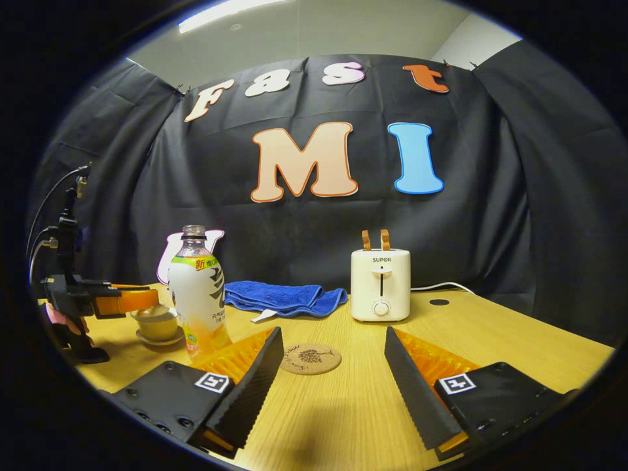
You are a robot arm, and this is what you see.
Which way does the bottle at 195,272 slide in the picture if it's pulled toward the white toaster at 381,267, right or left? Answer: right
If the bottle at 195,272 started tipping sideways toward the white toaster at 381,267, which side of the bottle at 195,272, left or right as the camera sees it, would need a brace? Answer: right
